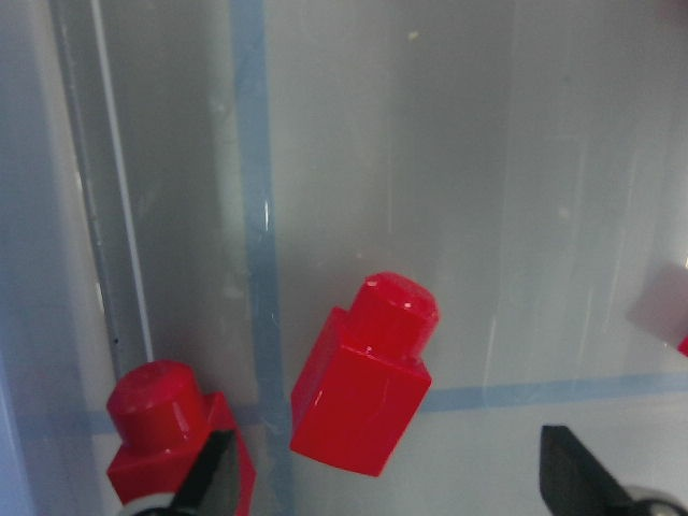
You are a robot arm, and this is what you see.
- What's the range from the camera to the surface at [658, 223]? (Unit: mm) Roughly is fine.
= 181
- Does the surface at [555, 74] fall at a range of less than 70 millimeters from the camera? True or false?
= false
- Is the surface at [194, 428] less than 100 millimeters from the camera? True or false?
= false
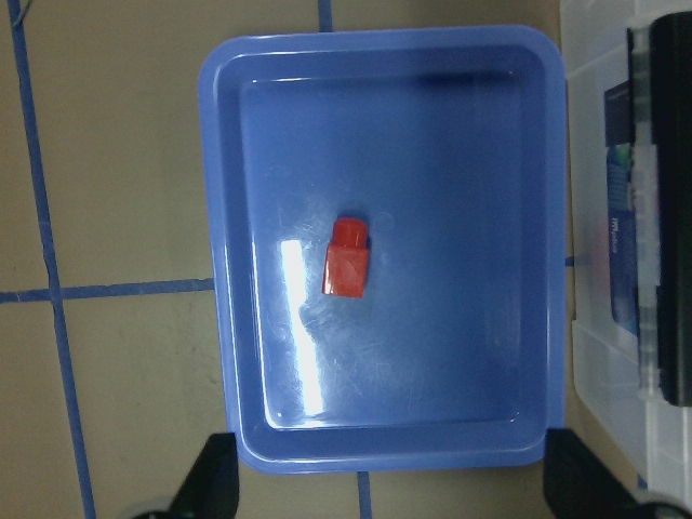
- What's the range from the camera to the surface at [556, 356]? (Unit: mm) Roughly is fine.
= 378
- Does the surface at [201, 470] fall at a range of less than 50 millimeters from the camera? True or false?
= false
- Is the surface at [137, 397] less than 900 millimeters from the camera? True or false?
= true
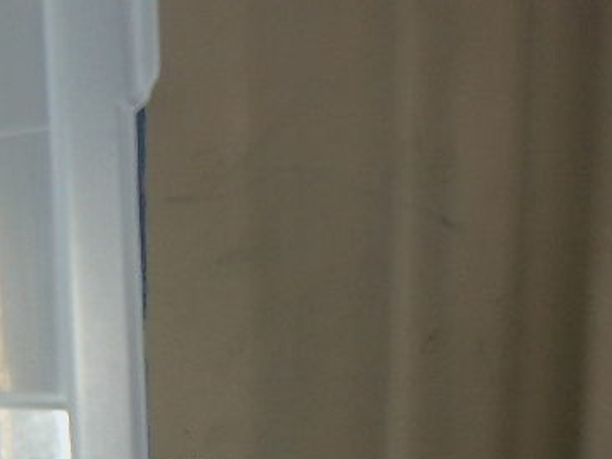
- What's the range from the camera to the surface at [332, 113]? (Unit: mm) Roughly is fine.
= 315
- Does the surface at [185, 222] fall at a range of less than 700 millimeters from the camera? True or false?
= true
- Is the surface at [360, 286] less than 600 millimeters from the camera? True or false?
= true
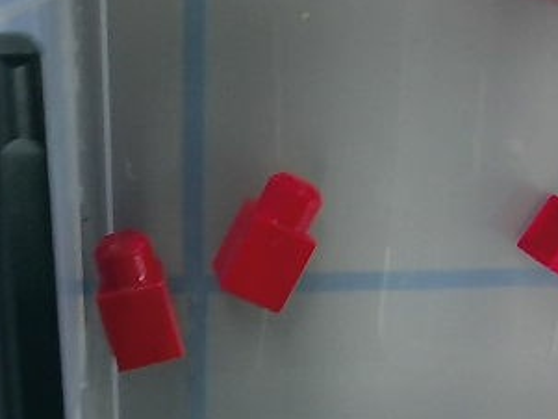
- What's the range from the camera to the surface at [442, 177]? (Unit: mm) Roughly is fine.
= 424
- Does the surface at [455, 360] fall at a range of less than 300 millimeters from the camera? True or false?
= false
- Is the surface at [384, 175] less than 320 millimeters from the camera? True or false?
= false
